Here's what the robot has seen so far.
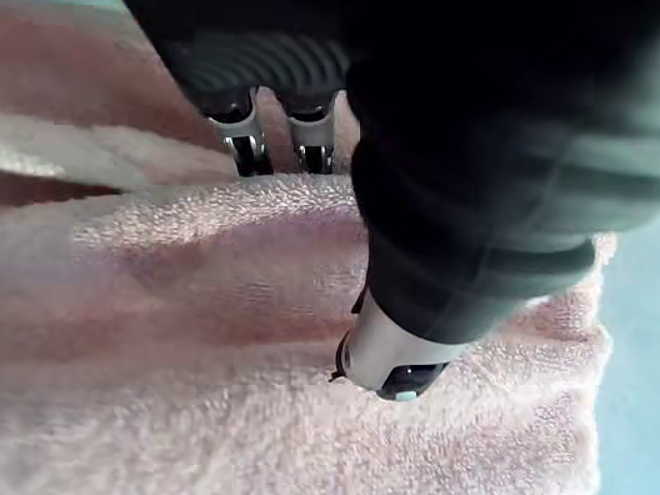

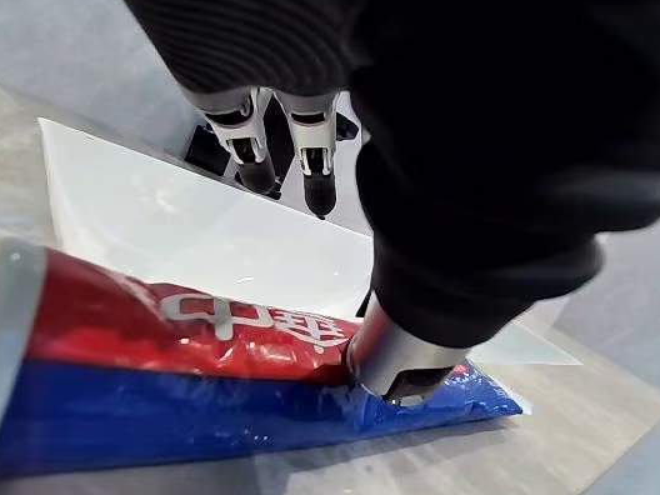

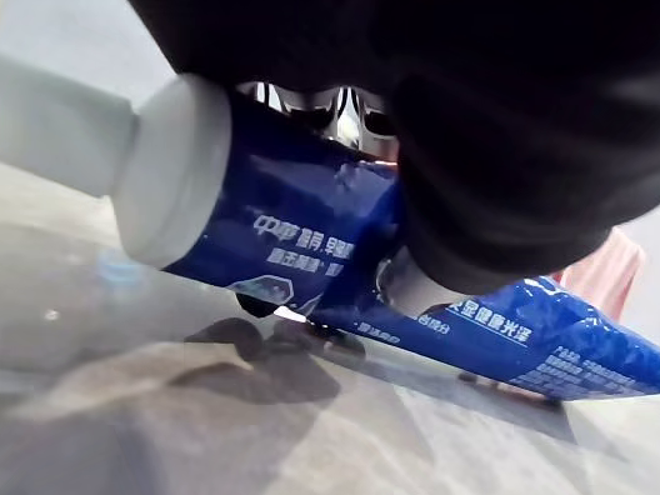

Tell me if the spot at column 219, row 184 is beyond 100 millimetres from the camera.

No

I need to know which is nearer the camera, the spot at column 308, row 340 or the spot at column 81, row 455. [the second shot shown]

The spot at column 81, row 455

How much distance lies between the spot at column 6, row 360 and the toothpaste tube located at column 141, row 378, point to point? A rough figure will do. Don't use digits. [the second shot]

Twenty-one millimetres

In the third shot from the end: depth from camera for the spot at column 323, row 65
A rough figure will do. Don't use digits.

Seventy-eight millimetres

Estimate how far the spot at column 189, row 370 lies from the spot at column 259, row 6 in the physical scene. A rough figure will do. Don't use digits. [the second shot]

Seventy-one millimetres

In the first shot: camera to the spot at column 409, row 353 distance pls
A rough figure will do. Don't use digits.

Eighty-one millimetres

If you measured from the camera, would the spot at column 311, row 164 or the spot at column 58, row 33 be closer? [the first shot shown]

The spot at column 311, row 164

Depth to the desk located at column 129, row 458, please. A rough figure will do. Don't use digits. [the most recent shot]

Fifty-eight millimetres

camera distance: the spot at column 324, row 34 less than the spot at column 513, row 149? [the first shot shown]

No

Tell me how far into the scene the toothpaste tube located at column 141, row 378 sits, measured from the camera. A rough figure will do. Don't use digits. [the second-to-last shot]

Seventy-seven millimetres

